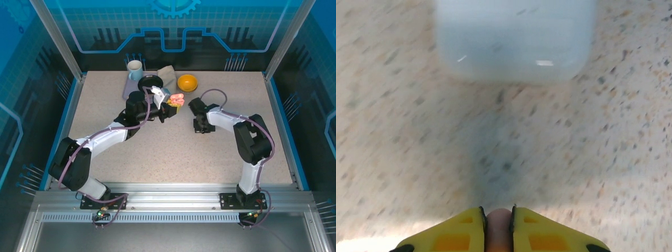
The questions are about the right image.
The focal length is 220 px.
How long is a straight line from the fingertips to the pink earbud near (499,243)?
(A) 0.023 m (B) 0.013 m
Answer:
(B) 0.013 m
Exercise: find the lateral displacement from the fingertips to the white case near (514,40). Measure in m.
Answer:
right 0.005 m
tcp to the white case near (514,40) along the approach axis, how far
Measure in m.
Answer:
0.014 m
Given the wrist camera frame, should the end effector be moved up or down to point directly at the white case near (514,40)?
(A) up (B) down
Answer:
(A) up
